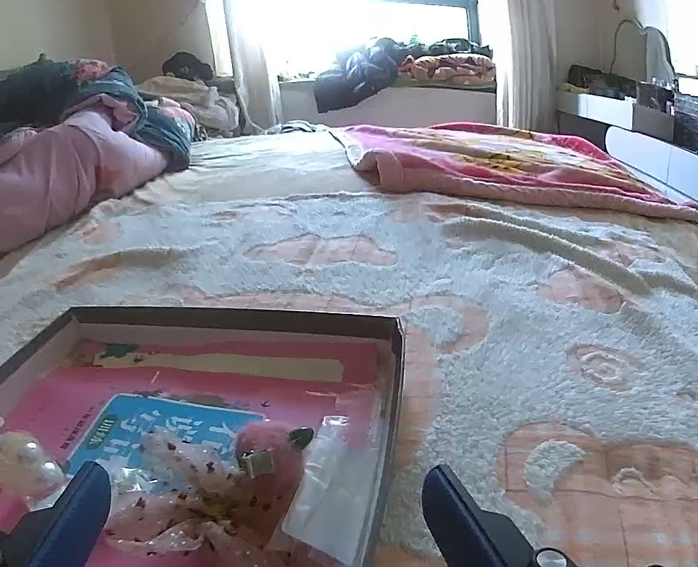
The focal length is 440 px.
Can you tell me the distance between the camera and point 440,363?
324 millimetres

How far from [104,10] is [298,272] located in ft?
9.809

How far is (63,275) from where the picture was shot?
519mm

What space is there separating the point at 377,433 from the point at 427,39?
3.215m

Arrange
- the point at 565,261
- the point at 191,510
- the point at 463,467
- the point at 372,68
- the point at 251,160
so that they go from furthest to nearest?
the point at 372,68 → the point at 251,160 → the point at 565,261 → the point at 463,467 → the point at 191,510

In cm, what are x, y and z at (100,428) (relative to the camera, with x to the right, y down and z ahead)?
(-16.9, 9.6, 25.0)

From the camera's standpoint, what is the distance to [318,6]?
2.756 meters

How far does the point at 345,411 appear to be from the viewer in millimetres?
273

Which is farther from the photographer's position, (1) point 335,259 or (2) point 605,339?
(1) point 335,259

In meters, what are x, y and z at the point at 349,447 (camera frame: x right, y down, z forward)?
(0.002, 0.086, 0.220)

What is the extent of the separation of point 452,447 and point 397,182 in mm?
543

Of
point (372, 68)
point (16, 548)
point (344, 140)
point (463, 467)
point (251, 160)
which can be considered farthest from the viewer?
point (372, 68)

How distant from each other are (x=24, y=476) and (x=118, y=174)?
2.797 ft

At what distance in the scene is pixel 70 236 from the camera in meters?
0.642

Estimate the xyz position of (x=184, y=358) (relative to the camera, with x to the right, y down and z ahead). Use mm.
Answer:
(-132, 59, 330)

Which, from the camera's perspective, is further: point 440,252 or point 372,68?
point 372,68

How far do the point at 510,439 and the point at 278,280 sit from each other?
29.2cm

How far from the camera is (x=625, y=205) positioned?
71.2 centimetres

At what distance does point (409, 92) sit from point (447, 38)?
67.4 cm

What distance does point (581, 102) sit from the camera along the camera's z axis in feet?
7.257

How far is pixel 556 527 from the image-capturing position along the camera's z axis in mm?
187

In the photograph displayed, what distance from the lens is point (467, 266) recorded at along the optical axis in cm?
48.5

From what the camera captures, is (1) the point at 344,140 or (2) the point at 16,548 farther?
(1) the point at 344,140
